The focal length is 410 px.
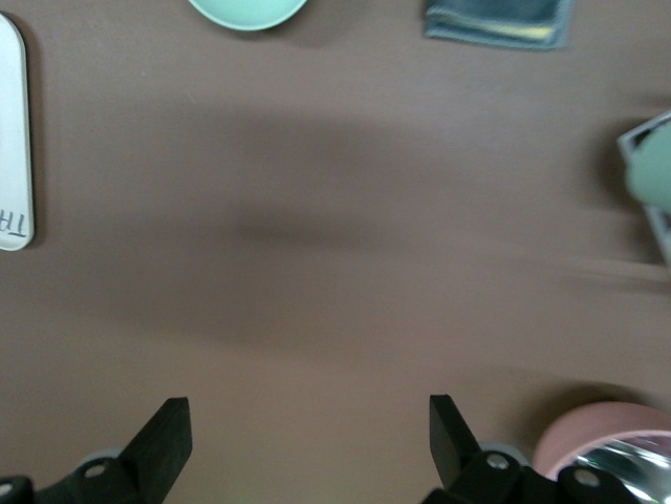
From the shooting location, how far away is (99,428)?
590 mm

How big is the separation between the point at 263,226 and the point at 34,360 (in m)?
0.401

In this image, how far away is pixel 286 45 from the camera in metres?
0.395

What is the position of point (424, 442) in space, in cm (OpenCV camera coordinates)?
(11.1, 24.5, 52.4)

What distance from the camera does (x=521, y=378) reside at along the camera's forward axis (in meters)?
0.477

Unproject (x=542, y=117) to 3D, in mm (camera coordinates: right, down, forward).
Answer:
(196, -131, 386)

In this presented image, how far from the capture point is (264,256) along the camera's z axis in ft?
1.539

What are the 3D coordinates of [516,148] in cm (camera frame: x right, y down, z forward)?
(17.6, -10.4, 39.8)

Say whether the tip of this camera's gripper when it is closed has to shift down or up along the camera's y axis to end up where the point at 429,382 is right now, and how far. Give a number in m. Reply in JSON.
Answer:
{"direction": "down", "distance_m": 0.098}

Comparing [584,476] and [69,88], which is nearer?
[584,476]

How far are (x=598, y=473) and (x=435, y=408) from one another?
5.2cm

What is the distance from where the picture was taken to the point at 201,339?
0.517 m

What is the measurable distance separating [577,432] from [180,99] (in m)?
0.541

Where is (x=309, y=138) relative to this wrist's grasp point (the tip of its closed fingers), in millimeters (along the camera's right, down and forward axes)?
(-19, -179, 257)

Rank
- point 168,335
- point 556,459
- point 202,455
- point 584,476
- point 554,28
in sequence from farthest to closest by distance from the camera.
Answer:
point 202,455 > point 168,335 > point 556,459 > point 554,28 > point 584,476

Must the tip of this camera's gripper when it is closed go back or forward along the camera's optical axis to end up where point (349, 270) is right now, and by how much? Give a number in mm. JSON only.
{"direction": "forward", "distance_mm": 297}

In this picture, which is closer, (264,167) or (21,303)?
(264,167)

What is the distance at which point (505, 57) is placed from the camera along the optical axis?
1.227 feet

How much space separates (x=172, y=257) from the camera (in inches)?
19.09

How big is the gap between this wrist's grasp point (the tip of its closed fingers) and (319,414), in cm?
39.6

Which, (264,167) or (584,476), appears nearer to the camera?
(584,476)

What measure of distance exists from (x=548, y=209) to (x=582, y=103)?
103 millimetres

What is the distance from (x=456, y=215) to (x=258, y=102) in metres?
0.237

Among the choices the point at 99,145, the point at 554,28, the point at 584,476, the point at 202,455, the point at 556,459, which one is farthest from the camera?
the point at 202,455

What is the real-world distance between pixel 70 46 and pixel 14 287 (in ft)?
1.039

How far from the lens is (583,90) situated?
37.5 centimetres

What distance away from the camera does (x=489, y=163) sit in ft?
1.331
